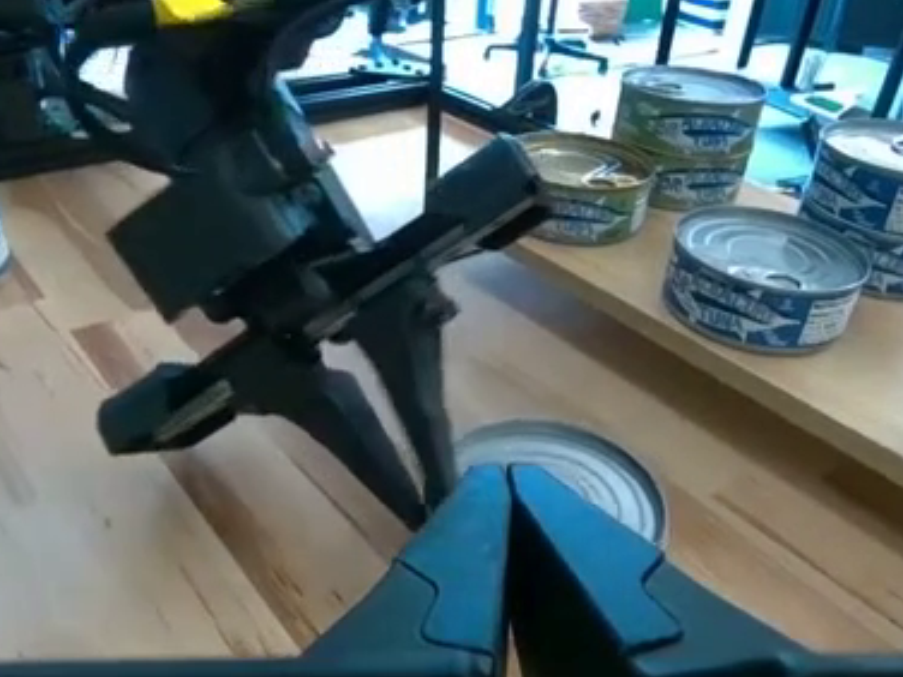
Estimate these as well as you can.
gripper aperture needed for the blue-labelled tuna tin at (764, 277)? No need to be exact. Approximately 0.08 m
